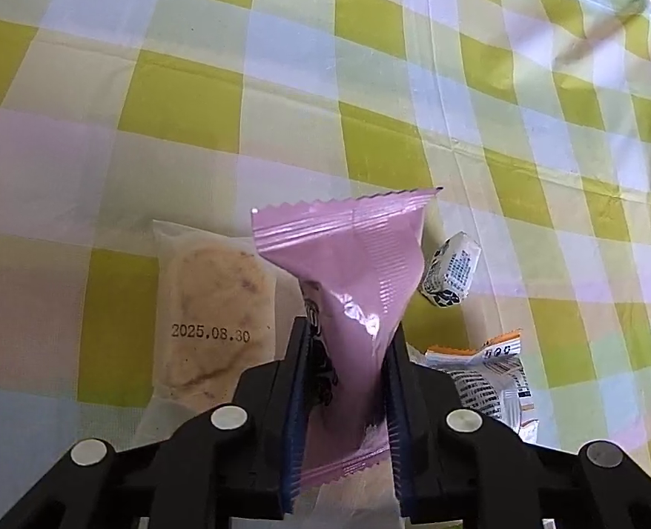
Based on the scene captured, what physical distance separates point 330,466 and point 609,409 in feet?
0.755

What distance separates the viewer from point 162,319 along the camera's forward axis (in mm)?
139

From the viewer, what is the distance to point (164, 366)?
5.19 inches

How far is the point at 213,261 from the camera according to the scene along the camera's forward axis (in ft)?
0.495

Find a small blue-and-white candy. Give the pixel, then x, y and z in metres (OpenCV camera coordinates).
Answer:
(449,272), at (0.055, 0.004, 0.200)

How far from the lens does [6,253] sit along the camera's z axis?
134mm

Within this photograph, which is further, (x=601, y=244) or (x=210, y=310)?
(x=601, y=244)

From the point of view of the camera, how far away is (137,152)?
17.5 cm

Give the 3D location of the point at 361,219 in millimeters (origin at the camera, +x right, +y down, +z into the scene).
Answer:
(8, -11, 107)

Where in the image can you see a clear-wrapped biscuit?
(213, 312)

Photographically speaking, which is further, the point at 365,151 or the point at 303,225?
the point at 365,151

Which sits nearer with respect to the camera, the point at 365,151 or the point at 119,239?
the point at 119,239

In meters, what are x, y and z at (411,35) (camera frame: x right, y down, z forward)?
(0.062, -0.166, 0.298)

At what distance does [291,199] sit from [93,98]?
102mm

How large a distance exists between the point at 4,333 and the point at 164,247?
0.066m

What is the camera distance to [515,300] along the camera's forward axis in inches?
9.60

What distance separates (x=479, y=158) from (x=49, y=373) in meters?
0.272

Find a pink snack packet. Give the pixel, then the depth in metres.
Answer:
(357,267), 0.104 metres

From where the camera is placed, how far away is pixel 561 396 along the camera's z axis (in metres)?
0.229

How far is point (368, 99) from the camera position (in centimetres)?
25.8
